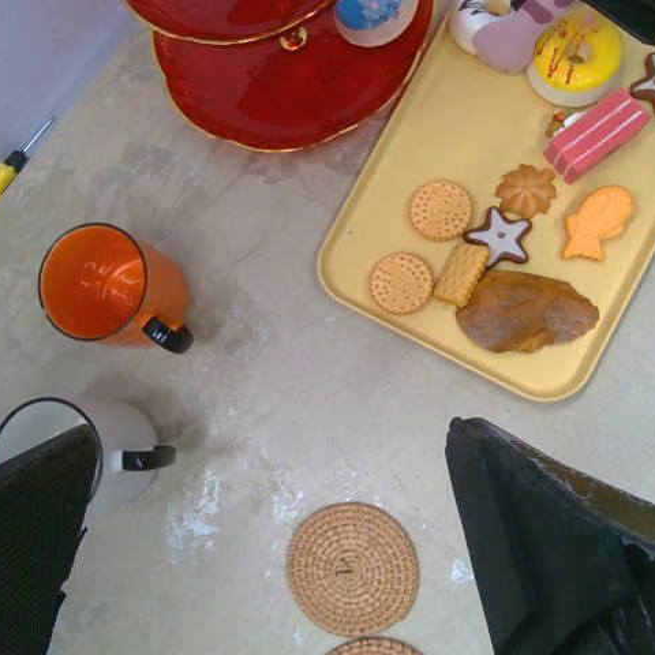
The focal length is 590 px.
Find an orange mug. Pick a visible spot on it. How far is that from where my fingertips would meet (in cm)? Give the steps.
Where the fingertips would meet: at (280, 432), depth ≈ 14.8 cm
Orange mug: at (112, 285), depth ≈ 49.8 cm
Forward = object depth - fingertip depth = 49.8 - 14.8 = 35.0 cm
Right of the fingertips ≈ -16.1 cm
Down from the fingertips ≈ -6.5 cm
Straight-line distance = √(forward² + right² + down²) = √(35.0² + (-16.1)² + (-6.5)²) = 39.1 cm
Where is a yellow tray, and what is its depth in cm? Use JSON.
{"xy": [461, 135], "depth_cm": 46.6}
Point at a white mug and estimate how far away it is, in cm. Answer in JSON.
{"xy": [131, 456], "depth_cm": 40.1}
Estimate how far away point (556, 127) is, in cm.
44.1
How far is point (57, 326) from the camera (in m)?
0.424
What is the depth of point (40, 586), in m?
0.113
